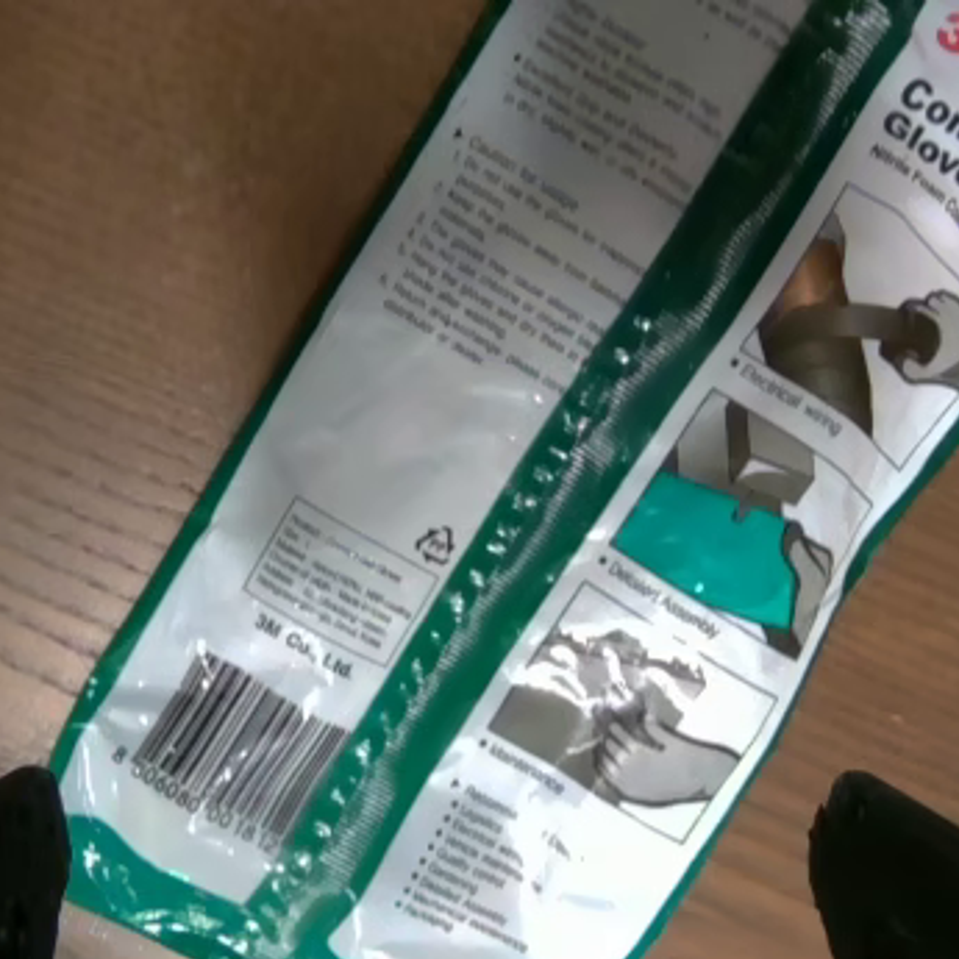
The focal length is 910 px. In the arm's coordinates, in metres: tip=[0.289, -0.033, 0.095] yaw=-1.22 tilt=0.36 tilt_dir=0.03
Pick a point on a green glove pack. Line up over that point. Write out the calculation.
Green glove pack: pixel (746, 212)
Spot straight below the gripper: (377, 610)
Error right in the picture ≈ 0.072 m
Error up in the picture ≈ 0.081 m
Picture right, in the arm's axes = (cos(yaw), sin(yaw)) = (cos(-1.22), sin(-1.22)) = (0.344, -0.939)
Picture up, in the arm's axes = (-sin(yaw), cos(yaw)) = (0.939, 0.344)
Move = error right × picture right + error up × picture up = 0.072 × (0.344, -0.939) + 0.081 × (0.939, 0.344) = (0.101, -0.040) m
New position = tip + move = (0.289, -0.033) + (0.101, -0.040) = (0.390, -0.073) m
Length of the move = √(0.101² + (-0.040)²) = 0.109 m
Lined up before moving (within 0.02 m)? 0.109 ≥ 0.02, so no
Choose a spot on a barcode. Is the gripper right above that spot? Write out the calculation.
Barcode: pixel (234, 754)
Spot straight below the gripper: (377, 610)
Error right in the picture ≈ -0.031 m
Error up in the picture ≈ -0.031 m
Picture right, in the arm's axes = (cos(yaw), sin(yaw)) = (cos(-1.22), sin(-1.22)) = (0.344, -0.939)
Picture up, in the arm's axes = (-sin(yaw), cos(yaw)) = (0.939, 0.344)
Move = error right × picture right + error up × picture up = -0.031 × (0.344, -0.939) + (-0.031) × (0.939, 0.344) = (-0.040, 0.018) m
New position = tip + move = (0.289, -0.033) + (-0.040, 0.018) = (0.249, -0.015) m
Length of the move = √((-0.040)² + 0.018²) = 0.044 m
Lined up (within 0.02 m)? 0.044 ≥ 0.02, so no
